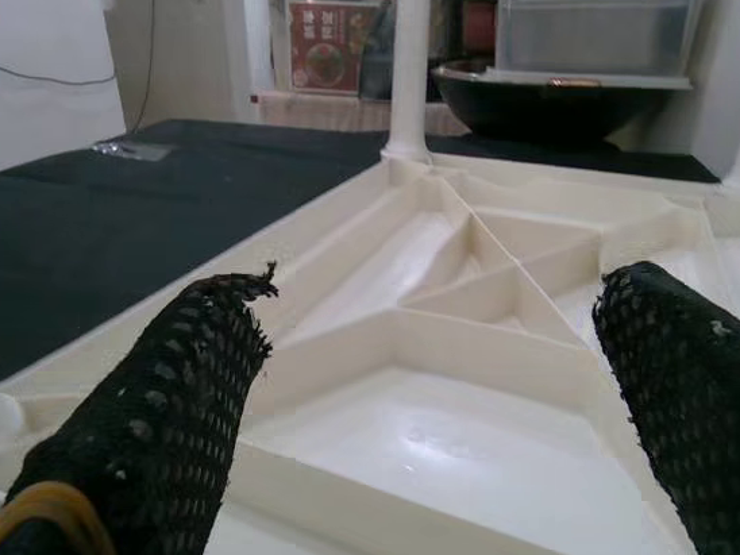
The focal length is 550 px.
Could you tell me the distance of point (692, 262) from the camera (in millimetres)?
358

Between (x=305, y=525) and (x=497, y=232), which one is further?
(x=497, y=232)

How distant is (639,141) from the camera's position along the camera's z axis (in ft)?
2.690

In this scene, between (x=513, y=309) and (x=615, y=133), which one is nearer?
(x=513, y=309)

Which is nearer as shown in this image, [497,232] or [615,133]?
[497,232]

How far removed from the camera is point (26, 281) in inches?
15.12

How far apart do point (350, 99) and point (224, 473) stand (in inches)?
45.09

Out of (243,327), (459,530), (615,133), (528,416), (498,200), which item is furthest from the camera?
(615,133)

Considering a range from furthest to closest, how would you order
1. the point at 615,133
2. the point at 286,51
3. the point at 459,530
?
the point at 286,51, the point at 615,133, the point at 459,530

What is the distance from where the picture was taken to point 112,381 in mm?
69

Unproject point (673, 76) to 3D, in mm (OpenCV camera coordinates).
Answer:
(408, -271, 717)

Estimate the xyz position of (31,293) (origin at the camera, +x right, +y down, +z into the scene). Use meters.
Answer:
(-0.224, 0.011, 0.368)

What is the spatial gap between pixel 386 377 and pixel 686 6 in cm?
71.3

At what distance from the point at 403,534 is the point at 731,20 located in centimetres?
74.8

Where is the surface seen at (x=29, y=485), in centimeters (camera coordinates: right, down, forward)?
(-3.5, 2.1, 5.7)

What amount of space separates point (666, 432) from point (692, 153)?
75.8 cm

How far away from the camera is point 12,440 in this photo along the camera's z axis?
22.0 centimetres

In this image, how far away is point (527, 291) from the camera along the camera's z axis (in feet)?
0.967

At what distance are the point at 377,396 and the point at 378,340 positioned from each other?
0.029 meters

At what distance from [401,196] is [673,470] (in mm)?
383

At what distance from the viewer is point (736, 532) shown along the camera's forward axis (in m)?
0.066

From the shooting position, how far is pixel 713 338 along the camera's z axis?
72mm

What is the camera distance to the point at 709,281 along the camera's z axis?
12.99 inches
